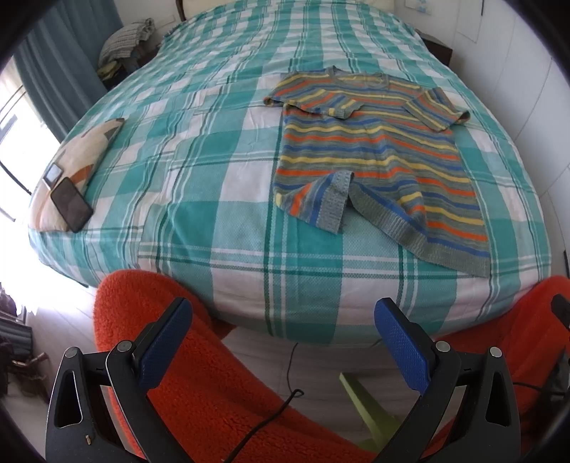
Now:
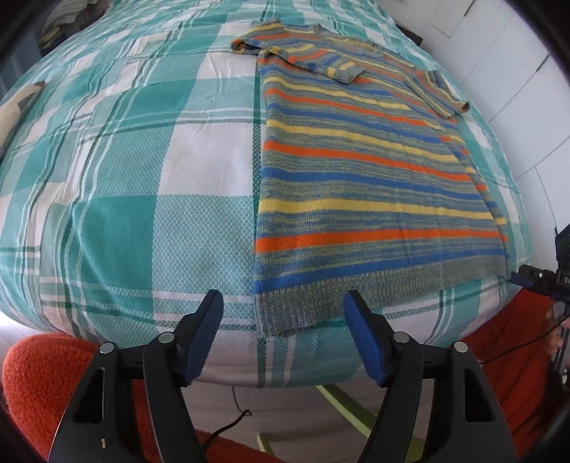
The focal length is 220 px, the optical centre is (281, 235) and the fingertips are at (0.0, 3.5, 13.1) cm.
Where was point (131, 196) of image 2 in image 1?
[204, 201]
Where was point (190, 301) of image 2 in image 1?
[230, 253]
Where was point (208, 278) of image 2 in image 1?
[241, 241]
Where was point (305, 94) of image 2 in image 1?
[310, 134]
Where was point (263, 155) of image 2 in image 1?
[274, 177]
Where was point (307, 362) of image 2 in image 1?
[295, 304]
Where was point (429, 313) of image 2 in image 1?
[387, 281]
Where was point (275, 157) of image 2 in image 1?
[281, 177]
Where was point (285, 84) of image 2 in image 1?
[297, 129]
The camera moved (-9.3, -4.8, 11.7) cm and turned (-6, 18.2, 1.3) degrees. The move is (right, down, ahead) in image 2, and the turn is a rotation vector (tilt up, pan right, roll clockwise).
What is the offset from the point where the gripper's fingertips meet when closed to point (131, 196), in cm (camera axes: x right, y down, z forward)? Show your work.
In image 1: (204, 201)
Lens distortion: too large to triangulate
Estimated depth ~ 14.4 cm
Right of the camera ~ -12.0 cm
Down from the camera ~ -3.1 cm
Offset = (right, down, depth) - fingertips = (-12.0, -3.1, 14.4) - (0.0, 3.5, 13.1) = (-12.0, -6.6, 1.3) cm
Would the fingertips close on that exact spot? no
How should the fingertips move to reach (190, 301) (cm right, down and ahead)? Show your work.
In image 1: (230, 253)
Lens distortion: too large to triangulate
Estimated depth ~ 13.9 cm
Right of the camera ~ -6.4 cm
Down from the camera ~ 4.6 cm
Offset = (right, down, depth) - fingertips = (-6.4, 4.6, 13.9) - (0.0, 3.5, 13.1) = (-6.4, 1.1, 0.8) cm
Would the fingertips close on that exact spot? no
